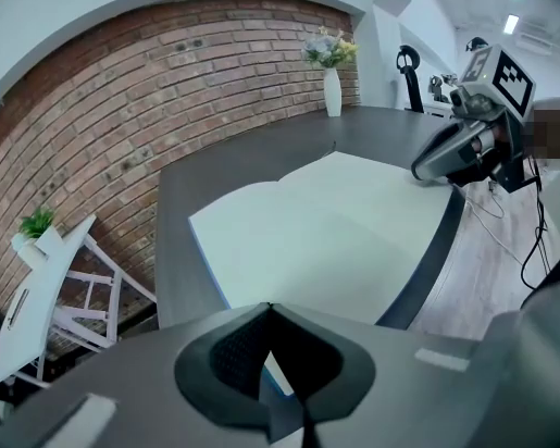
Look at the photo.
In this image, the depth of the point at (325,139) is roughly 403 mm.
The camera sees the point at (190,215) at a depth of 245 mm.
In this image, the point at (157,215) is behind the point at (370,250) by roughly 133 mm.
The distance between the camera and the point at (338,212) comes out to 183 mm.
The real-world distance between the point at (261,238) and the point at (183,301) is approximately 105 mm.
